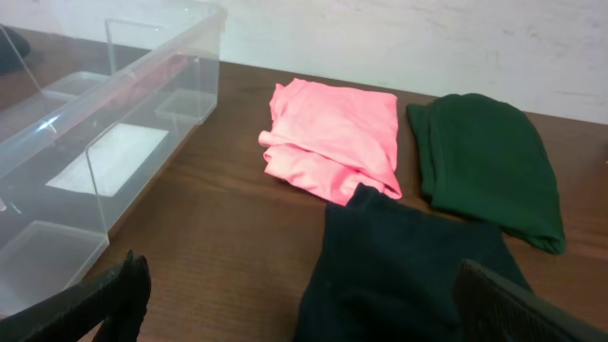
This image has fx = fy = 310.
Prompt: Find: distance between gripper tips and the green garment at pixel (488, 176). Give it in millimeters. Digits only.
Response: 322

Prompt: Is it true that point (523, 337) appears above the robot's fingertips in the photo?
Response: no

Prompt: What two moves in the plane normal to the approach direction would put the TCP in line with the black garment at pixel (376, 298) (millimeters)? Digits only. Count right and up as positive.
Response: (+54, -106)

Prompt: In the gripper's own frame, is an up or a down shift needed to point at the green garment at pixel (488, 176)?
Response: down

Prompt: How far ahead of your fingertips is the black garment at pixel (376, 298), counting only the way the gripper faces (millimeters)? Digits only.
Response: 92

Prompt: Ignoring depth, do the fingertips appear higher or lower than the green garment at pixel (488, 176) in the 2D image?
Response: lower

